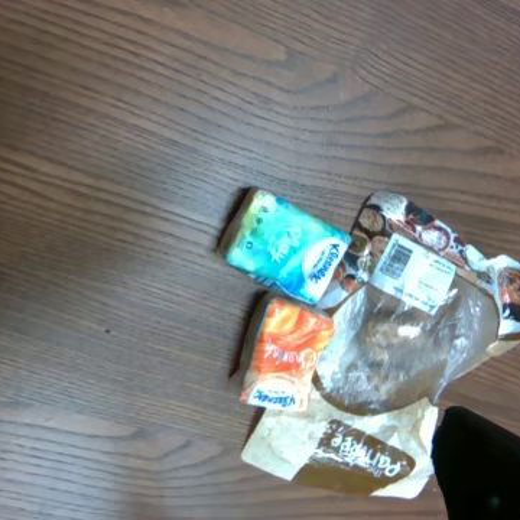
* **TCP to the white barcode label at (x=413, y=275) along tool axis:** 217 mm
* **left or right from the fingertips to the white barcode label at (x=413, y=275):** right
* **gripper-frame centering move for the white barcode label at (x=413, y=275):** 142 mm to the right; 79 mm down
